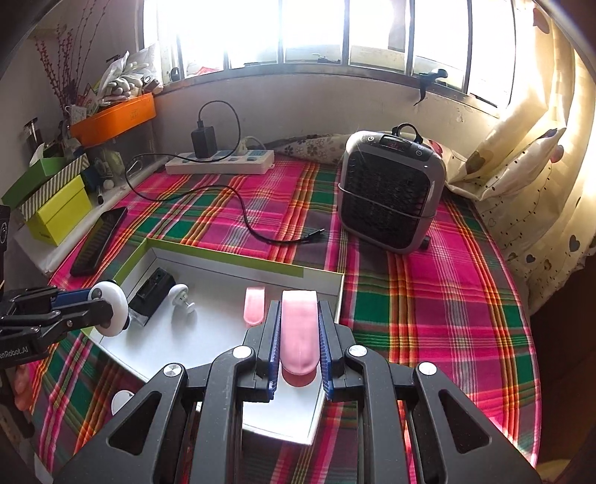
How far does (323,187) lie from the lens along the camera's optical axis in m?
0.39

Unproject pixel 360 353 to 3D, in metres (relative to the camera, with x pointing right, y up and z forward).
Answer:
(0.024, -0.039, 0.077)

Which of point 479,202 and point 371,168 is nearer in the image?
point 371,168

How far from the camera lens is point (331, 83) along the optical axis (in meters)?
0.39

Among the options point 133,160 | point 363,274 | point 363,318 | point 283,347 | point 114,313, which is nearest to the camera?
point 283,347

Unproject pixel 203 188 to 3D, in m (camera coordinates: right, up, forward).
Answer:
(-0.176, 0.117, 0.400)

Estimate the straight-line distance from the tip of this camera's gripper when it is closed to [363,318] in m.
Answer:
0.11

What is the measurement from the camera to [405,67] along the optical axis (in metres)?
0.33

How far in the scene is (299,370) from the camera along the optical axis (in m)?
0.09

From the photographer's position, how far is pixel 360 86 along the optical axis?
1.238 feet

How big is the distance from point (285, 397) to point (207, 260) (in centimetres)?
16.2

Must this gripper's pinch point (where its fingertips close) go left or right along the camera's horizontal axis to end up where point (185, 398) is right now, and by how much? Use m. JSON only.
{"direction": "left", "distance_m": 0.040}

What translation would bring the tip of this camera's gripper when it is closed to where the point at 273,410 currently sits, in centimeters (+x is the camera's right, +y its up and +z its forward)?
(-1.9, -9.0, 1.9)

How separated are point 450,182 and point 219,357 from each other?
1.542 feet

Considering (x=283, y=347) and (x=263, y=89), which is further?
(x=263, y=89)

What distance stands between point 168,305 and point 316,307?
7.31 inches

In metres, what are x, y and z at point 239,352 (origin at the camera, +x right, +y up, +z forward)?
(-0.021, -0.038, 0.078)

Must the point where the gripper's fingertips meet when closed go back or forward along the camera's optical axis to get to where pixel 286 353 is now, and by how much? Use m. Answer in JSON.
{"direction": "back", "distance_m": 0.036}

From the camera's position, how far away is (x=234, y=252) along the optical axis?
10.77 inches

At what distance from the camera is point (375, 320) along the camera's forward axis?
0.683ft

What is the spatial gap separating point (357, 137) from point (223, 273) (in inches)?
8.32

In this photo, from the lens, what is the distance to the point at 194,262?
0.25m

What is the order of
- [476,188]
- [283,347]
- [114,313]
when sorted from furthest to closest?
[476,188] > [114,313] > [283,347]

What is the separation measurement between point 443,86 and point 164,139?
29.08 inches

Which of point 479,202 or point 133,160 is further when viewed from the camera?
point 133,160

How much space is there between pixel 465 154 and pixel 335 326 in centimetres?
53.9

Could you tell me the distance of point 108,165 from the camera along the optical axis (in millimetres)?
423
